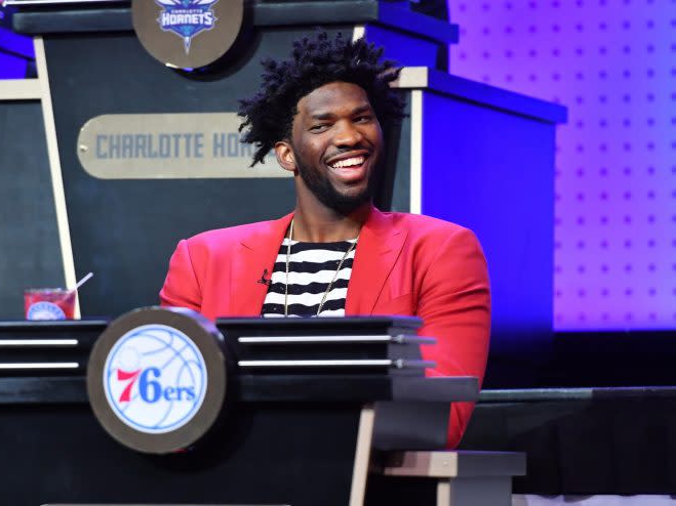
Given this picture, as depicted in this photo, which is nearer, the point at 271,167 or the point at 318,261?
the point at 318,261

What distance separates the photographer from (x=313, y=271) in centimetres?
477

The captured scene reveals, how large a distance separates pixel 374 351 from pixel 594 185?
183 inches

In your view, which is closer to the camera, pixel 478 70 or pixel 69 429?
pixel 69 429

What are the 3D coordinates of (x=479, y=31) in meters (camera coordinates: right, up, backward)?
(0.42, 0.66, -7.78)

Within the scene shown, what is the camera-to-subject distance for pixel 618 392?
16.1 feet

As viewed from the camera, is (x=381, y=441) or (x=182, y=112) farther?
(x=182, y=112)

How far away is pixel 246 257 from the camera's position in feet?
15.8

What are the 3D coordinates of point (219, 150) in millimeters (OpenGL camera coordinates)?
(-264, 229, -5815)

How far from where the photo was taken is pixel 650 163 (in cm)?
754

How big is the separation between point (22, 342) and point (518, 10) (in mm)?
4718

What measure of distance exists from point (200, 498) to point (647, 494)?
1.98 metres

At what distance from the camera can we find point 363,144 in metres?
4.71

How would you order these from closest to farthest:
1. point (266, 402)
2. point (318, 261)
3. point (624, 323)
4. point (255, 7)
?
1. point (266, 402)
2. point (318, 261)
3. point (255, 7)
4. point (624, 323)

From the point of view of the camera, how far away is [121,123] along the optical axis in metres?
5.90

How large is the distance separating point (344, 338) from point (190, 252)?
198 cm

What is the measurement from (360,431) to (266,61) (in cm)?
209

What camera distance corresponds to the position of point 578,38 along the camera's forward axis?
7610 mm

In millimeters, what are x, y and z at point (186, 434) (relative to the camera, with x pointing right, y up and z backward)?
(-172, -207, -2974)

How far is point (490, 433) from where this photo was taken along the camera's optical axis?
5.09 metres

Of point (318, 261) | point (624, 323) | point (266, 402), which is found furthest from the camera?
point (624, 323)

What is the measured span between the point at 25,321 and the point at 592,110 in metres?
4.55

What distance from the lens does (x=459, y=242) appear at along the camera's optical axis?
4525 millimetres
